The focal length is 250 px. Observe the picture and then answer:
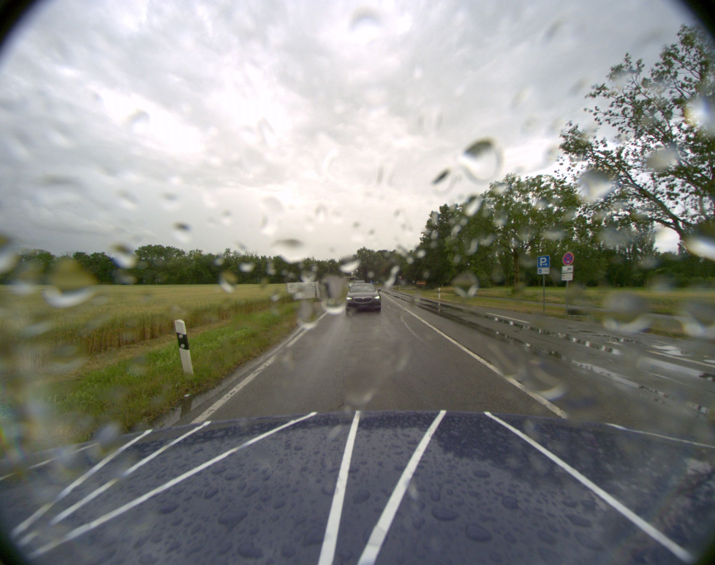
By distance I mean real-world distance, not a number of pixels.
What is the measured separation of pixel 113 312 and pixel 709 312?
85.9 feet

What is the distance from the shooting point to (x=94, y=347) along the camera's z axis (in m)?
6.85

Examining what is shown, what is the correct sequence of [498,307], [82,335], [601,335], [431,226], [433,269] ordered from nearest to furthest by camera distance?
[82,335] → [601,335] → [498,307] → [431,226] → [433,269]

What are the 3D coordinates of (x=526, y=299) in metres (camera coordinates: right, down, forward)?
(15.44, 1.32, 23.20)

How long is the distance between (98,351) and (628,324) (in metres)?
18.0

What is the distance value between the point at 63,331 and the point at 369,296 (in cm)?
1045

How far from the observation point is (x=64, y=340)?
6294 millimetres

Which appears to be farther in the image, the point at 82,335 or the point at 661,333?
the point at 661,333

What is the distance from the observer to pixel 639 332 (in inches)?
336

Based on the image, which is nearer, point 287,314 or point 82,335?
point 82,335

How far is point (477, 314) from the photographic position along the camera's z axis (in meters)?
13.0

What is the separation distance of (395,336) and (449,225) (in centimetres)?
3367

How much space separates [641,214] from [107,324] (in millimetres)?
23656

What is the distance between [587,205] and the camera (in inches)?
586

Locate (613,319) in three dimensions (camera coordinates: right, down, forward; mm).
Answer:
(11576, 1542, 11437)

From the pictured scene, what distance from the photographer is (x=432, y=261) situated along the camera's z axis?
4464 centimetres

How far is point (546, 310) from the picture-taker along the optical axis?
1490 cm

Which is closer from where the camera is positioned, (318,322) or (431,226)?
(318,322)

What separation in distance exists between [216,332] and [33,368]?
13.0 ft

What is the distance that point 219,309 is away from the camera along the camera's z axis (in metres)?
12.6

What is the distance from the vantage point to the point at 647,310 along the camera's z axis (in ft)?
45.9

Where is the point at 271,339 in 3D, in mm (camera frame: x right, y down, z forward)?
(-2442, 1518, 7010)

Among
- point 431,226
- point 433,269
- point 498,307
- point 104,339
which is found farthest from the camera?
point 433,269
